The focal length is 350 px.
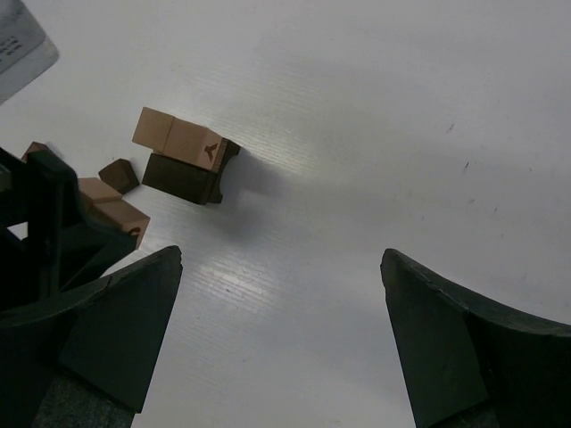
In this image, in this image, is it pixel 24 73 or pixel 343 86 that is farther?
pixel 343 86

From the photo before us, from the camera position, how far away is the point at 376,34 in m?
0.314

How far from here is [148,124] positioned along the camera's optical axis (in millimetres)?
276

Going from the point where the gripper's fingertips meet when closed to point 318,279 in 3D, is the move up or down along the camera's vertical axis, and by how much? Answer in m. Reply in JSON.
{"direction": "down", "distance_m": 0.043}

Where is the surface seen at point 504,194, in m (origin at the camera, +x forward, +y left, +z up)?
(0.289, -0.176, 0.014)

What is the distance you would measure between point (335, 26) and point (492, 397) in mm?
328

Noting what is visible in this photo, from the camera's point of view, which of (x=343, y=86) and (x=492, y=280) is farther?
(x=343, y=86)

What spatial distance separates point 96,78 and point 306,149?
0.244 meters

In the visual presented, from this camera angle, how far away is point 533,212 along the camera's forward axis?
28.4 cm

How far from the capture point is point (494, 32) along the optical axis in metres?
0.294

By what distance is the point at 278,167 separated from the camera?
1.080 ft

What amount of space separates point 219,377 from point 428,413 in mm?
284

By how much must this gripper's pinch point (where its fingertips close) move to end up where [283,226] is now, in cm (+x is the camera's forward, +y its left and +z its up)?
(17.8, 0.3, 0.5)

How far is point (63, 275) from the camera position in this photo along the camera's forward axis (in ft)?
0.649

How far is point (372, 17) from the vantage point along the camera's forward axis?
0.315 m

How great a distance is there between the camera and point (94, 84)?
37.3 cm

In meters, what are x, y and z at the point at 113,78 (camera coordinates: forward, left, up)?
(0.368, 0.189, 0.142)

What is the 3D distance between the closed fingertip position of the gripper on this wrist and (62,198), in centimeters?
10.1

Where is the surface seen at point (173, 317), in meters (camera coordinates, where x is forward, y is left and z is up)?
(0.348, 0.119, -0.105)

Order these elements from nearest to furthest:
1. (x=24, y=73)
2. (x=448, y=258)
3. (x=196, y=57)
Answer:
(x=24, y=73) < (x=448, y=258) < (x=196, y=57)

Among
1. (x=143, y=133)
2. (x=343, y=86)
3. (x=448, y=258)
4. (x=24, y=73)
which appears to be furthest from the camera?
(x=343, y=86)

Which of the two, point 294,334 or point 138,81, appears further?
point 138,81

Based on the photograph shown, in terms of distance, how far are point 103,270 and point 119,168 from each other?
150 mm

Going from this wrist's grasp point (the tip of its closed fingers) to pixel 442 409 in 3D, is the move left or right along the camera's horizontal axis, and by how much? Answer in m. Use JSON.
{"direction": "right", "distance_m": 0.043}

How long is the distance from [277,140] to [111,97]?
0.621 feet

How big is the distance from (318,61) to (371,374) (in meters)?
0.287

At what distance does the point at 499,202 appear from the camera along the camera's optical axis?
0.951 ft
